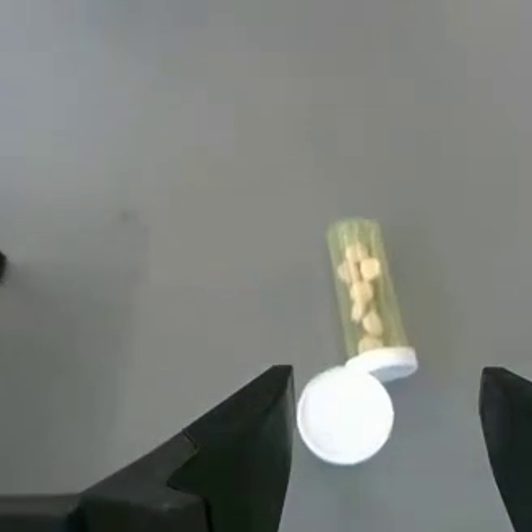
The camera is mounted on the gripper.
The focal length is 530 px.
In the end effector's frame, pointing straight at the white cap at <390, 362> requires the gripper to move down.
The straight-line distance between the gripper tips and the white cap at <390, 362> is 8 cm.
